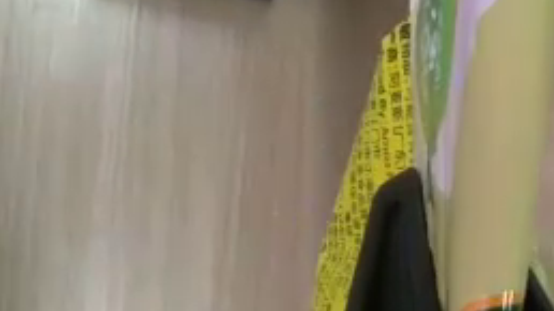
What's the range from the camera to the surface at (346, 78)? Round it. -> 0.52 metres
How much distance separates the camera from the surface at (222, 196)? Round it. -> 0.45 metres
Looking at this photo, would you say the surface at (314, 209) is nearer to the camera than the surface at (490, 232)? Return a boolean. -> false
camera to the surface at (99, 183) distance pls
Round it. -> 0.41 metres
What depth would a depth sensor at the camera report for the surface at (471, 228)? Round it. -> 0.07 metres
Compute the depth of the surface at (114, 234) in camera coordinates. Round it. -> 0.41 metres
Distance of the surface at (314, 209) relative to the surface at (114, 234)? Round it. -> 0.14 metres
